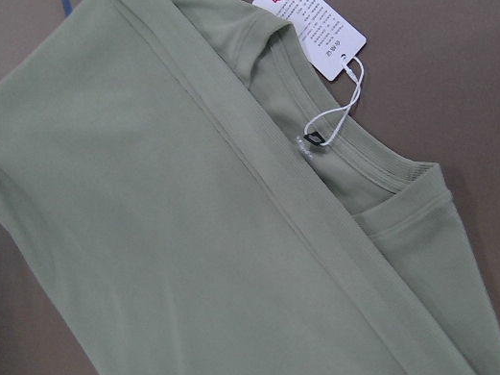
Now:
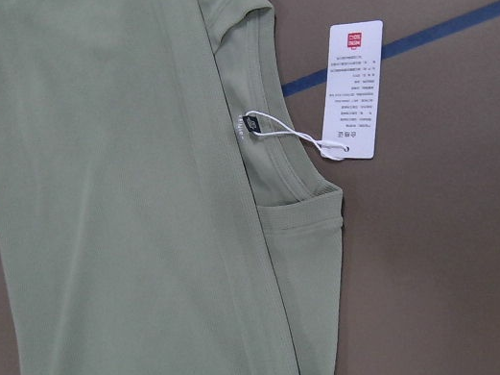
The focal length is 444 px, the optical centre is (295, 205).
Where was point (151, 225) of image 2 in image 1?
[126, 176]
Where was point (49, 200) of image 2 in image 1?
[32, 164]
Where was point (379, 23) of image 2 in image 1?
out of view
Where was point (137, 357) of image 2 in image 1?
[124, 297]
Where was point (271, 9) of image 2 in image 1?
out of view
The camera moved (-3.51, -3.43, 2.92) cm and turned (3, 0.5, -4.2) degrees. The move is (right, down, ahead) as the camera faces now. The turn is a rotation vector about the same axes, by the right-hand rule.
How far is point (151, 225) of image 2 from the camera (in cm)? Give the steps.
In image 1: (126, 176)
Lens distortion: small
Corrected for the turn = (126, 176) rotated by (-3, -0.5, 4.2) degrees = (124, 187)
Parallax in y = 187 − 225 = -38 px
Pixels from centre = 187 − 205 = -18 px
Depth = (focal length × move down − pixels from centre × move ahead) ÷ parallax = (444 × (-3.43) − (-18) × 2.92) ÷ (-38) = (-1522.92 − (-52.56)) ÷ (-38) = -1470.36 ÷ (-38) = 38.7 cm
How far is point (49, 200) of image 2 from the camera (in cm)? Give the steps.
In image 1: (32, 164)
Lens distortion: small
Corrected for the turn = (32, 164) rotated by (-3, -0.5, 4.2) degrees = (31, 168)
Parallax in y = 168 − 200 = -32 px
Pixels from centre = 168 − 205 = -37 px
Depth = (focal length × move down − pixels from centre × move ahead) ÷ parallax = (444 × (-3.43) − (-37) × 2.92) ÷ (-32) = (-1522.92 − (-108.04)) ÷ (-32) = -1414.88 ÷ (-32) = 44.2 cm
